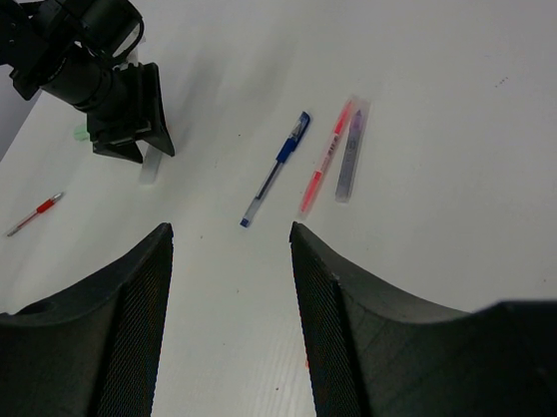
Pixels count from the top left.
Q1. Quick one: lateral offset from the jaws to the dark grey pen at pixel (347, 172) in metres?
A1. 0.116 meters to the right

Q2. Operator check: the blue pen at pixel (300, 127) left or right of TCP?
A2. right

Q3. How much more must the gripper move forward for its fingers to be level with the blue pen at pixel (300, 127) in metres?
A3. 0.254 meters

